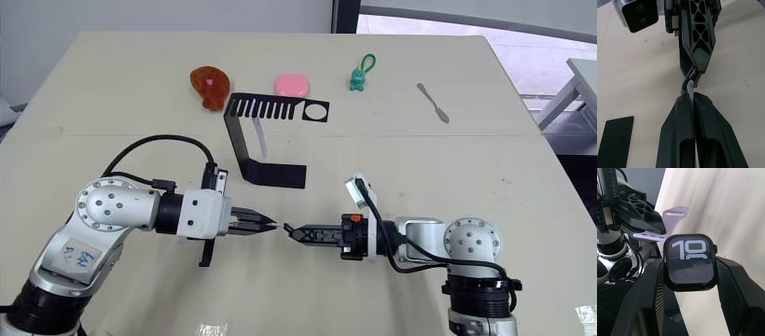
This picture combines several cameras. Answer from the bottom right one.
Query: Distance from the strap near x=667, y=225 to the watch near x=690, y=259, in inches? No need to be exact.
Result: About 2 inches, straight-line.
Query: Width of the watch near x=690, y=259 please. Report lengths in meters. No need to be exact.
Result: Around 0.03 meters across.
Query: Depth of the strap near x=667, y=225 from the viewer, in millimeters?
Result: Roughly 128 millimeters.
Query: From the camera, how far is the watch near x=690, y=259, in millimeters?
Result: 95 millimeters or so.
